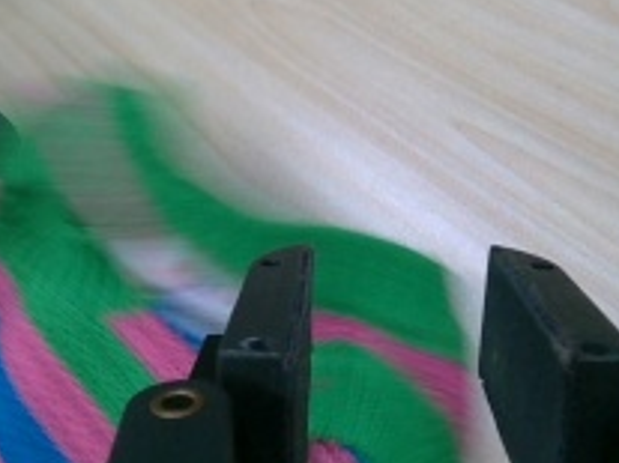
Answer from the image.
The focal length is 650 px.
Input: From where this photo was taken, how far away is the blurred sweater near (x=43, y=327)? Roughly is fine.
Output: 19cm.
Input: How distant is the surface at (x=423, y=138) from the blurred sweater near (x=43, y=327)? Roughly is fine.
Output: 13cm.
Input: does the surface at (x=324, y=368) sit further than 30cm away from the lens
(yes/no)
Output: No.
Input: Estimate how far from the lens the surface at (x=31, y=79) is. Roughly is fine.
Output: 26cm.
